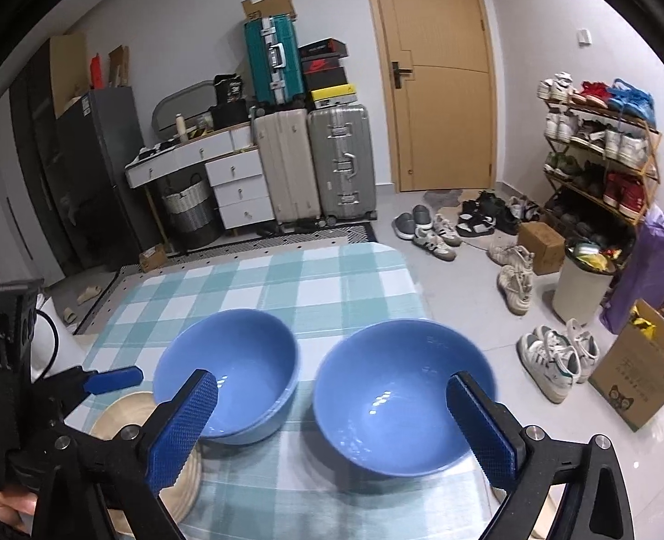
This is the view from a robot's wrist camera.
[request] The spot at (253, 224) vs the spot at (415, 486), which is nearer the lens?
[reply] spot at (415, 486)
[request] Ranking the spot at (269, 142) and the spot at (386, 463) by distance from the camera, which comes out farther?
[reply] spot at (269, 142)
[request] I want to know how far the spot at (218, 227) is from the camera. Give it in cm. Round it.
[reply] 207
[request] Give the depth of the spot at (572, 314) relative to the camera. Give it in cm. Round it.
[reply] 88
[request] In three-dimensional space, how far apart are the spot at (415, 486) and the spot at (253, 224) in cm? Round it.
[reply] 202
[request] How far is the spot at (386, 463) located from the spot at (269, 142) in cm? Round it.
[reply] 178
